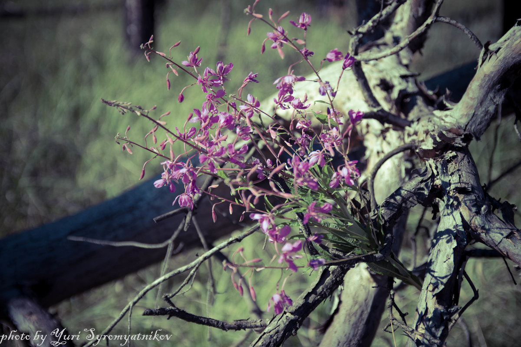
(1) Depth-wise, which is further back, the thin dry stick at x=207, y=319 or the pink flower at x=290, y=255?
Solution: the thin dry stick
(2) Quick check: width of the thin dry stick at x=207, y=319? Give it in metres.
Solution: around 0.009 metres
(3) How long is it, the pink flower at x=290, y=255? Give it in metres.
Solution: around 0.024 metres
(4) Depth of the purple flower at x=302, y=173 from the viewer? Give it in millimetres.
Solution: around 333 millimetres
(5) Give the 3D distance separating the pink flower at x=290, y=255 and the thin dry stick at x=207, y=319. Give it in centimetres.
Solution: around 14.8 centimetres
